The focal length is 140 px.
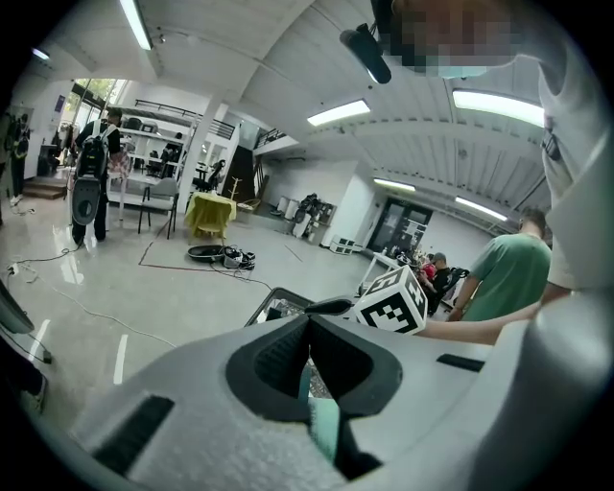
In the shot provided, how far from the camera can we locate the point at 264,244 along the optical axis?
2.832m

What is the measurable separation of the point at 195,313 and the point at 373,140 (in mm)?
3834

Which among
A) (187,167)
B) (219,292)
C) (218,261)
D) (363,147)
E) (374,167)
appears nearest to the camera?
(219,292)

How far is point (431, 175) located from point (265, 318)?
4213mm

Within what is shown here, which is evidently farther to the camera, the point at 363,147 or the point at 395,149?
the point at 363,147

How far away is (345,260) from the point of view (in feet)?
12.791

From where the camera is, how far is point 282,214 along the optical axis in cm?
507.5

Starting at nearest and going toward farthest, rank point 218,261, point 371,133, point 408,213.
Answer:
point 218,261
point 371,133
point 408,213

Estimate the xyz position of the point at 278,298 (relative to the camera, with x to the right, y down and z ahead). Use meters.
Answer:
(-0.119, 0.227, 0.572)

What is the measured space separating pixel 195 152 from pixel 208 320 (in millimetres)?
3243

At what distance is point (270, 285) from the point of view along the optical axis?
1.672 m

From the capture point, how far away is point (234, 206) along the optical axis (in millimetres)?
1847

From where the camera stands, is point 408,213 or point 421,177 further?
point 408,213

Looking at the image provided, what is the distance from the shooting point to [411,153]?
229.0 centimetres

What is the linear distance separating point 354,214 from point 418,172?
215.7 centimetres

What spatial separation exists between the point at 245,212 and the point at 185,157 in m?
1.847

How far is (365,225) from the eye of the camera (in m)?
4.898

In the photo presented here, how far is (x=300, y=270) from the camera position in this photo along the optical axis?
2353 millimetres

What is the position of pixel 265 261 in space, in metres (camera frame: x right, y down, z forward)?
(-0.652, 0.268, 2.180)

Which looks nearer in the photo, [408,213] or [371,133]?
[371,133]

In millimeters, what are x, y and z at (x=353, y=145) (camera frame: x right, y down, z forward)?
(1094, -2352, 2965)

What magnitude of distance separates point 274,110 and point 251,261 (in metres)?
3.335

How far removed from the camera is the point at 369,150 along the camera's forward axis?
2.902 meters
